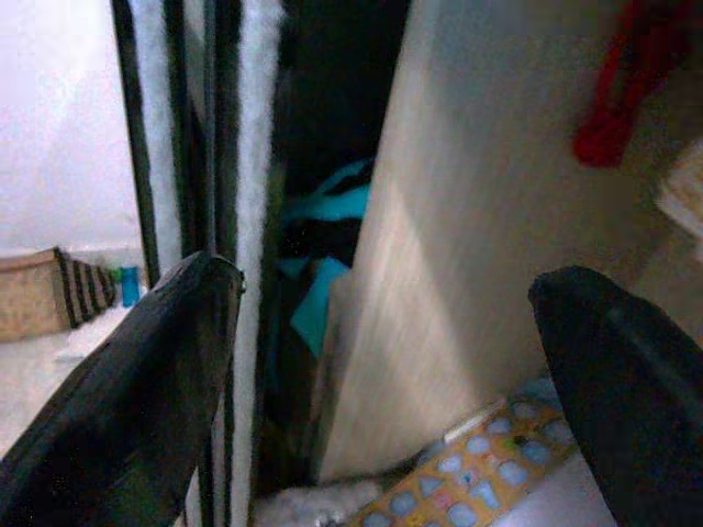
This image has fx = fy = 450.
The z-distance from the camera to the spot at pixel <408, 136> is 27 centimeters.
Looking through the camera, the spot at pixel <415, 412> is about 53 centimeters away.
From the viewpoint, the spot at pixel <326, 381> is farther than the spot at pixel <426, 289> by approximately 6 centimeters.
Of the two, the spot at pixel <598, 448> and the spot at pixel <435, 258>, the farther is the spot at pixel <435, 258>.
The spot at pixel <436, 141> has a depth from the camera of 28 centimeters.
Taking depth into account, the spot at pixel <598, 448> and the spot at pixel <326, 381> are 38 centimeters apart.
